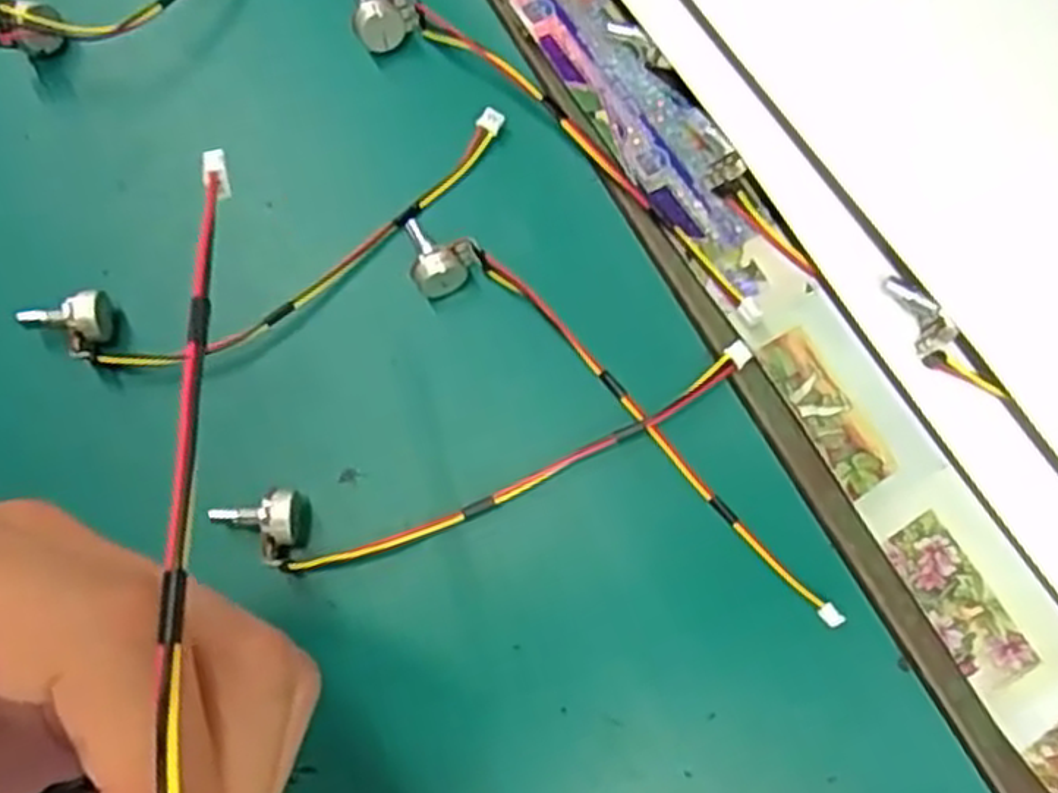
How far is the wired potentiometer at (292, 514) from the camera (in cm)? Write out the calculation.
Edges: (219, 525), (752, 354)
Real span ≈ 16.7 cm
Span in the image = √((752 - 219)² + (525 - 354)²) = 560 px
Focal length ≈ 970 px
Distance from the camera = focal length · real span / span in the image = 970 · 16.7 / 560 = 28.9 cm
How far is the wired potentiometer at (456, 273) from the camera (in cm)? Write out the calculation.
Edges: (414, 264), (846, 621)
Real span ≈ 17.1 cm
Span in the image = √((846 - 414)² + (621 - 264)²) = 560 px
Distance from the camera = focal length · real span / span in the image = 970 · 17.1 / 560 = 29.6 cm
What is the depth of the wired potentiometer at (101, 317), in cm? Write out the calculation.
Edges: (20, 327), (506, 118)
Real span ≈ 16.8 cm
Span in the image = √((506 - 20)² + (327 - 118)²) = 529 px
Distance from the camera = focal length · real span / span in the image = 970 · 16.8 / 529 = 30.8 cm
